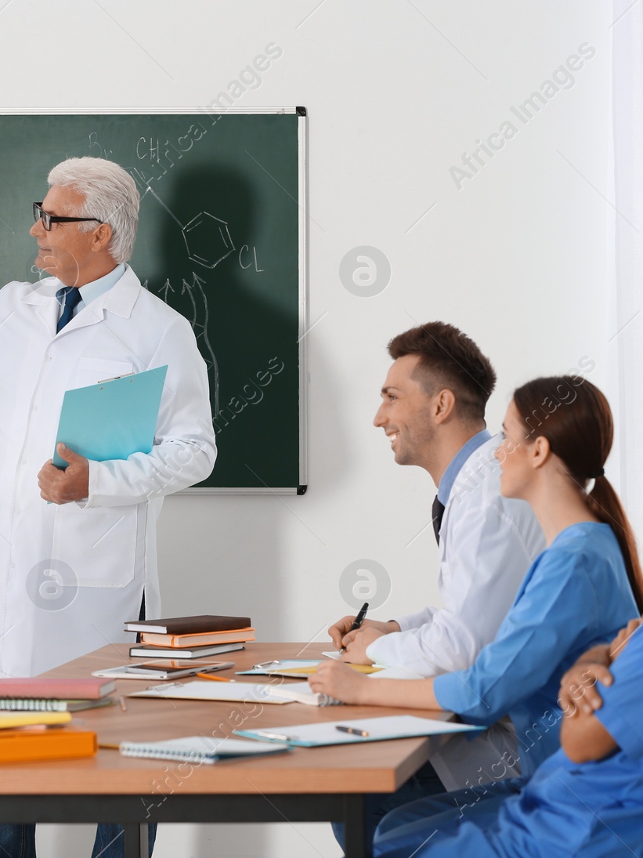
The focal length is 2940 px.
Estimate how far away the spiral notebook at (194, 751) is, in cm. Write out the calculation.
Endpoints: (119, 749), (290, 749)
True size ≈ 30.5 cm
Size in the image = 290 - 119 = 171 px
Distance from the camera = focal length × true size / size in the image = 2940 × 30.5 / 171 = 524.4 cm
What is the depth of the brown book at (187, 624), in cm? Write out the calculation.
Endpoints: (125, 630), (251, 621)
True size ≈ 26.7 cm
Size in the image = √((251 - 125)² + (630 - 621)²) = 126 px
Distance from the camera = focal length × true size / size in the image = 2940 × 26.7 / 126 = 623.0 cm
